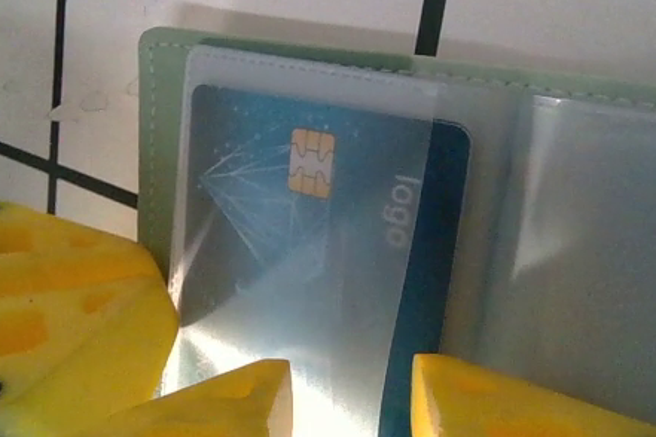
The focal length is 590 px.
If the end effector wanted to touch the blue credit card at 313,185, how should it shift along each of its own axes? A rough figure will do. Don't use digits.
zero inches to the left, one inch up, one inch forward
